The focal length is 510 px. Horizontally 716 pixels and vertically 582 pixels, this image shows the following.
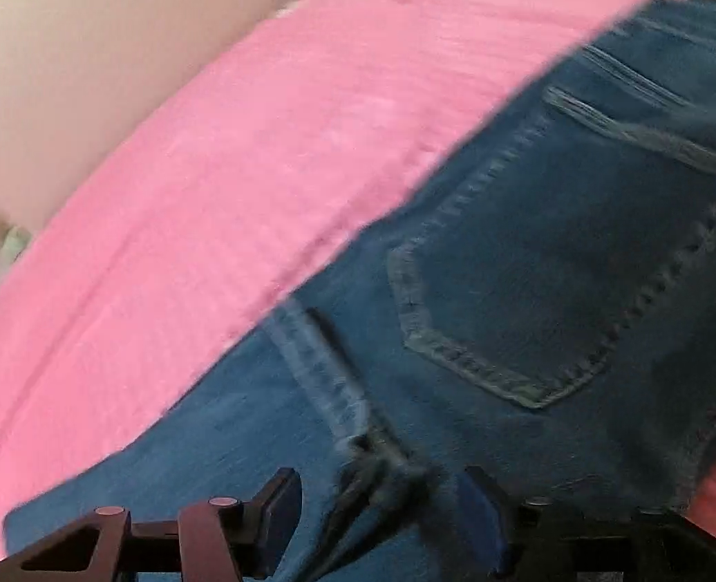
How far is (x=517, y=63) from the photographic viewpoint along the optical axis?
388 mm

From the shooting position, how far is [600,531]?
79 millimetres

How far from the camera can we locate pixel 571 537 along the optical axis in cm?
7.7

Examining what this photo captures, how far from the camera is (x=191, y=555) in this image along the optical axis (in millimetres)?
72

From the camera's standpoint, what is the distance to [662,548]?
0.065 metres

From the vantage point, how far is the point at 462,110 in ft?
1.264

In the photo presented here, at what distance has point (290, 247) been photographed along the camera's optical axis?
1.274 ft

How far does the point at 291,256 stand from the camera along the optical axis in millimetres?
381

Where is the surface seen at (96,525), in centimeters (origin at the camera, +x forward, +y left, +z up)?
(7.7, 4.8, -4.1)

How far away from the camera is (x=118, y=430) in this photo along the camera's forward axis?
1.249 ft
